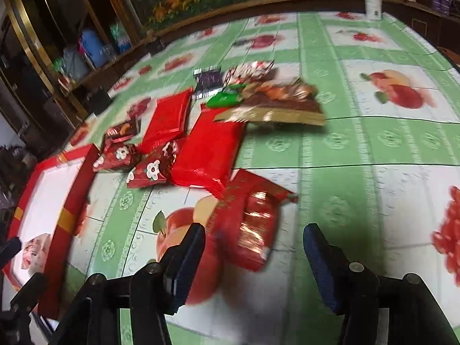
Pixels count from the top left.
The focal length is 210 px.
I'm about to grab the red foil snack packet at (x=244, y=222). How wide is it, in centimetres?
4.6cm.

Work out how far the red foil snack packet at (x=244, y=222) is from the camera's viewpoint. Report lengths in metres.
0.134m.

